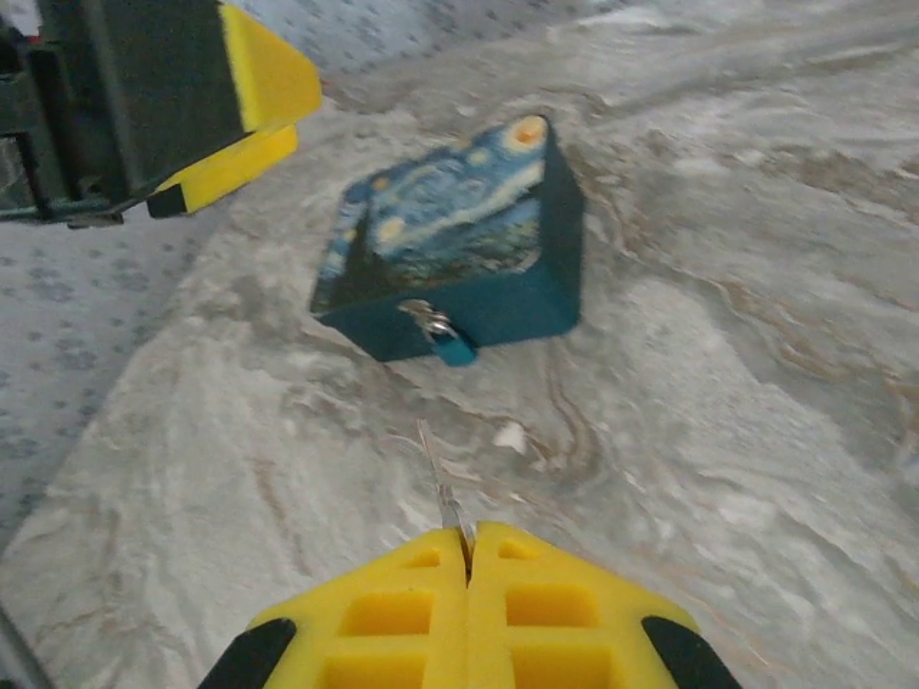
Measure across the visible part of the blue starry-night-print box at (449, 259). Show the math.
Actual span ~ 14.4 cm
Opposite edges: (413, 161), (482, 347)
Span in the image = sqrt((482 - 413)**2 + (347 - 161)**2) = 198 px
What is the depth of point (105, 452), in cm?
57.5
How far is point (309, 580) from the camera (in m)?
0.37
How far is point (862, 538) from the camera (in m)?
0.23
